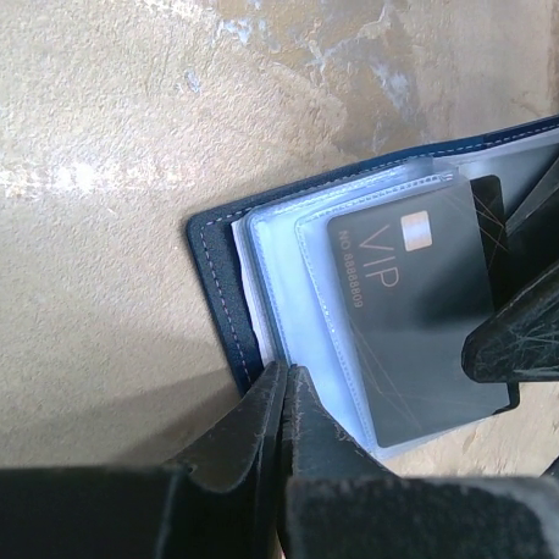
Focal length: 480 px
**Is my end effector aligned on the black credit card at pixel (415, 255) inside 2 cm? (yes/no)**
No.

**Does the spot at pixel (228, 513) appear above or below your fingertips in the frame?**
Below.

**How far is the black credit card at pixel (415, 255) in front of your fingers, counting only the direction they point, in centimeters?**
2.5 cm.

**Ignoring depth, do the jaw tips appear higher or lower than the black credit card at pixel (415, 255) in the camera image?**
Lower.

